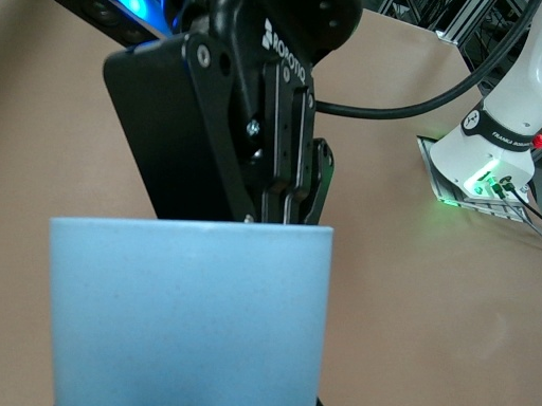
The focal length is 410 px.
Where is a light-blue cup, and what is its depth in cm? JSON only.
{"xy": [188, 323], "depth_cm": 8.8}
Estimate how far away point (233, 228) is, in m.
0.09
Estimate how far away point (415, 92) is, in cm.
103.3
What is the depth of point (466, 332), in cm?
62.9
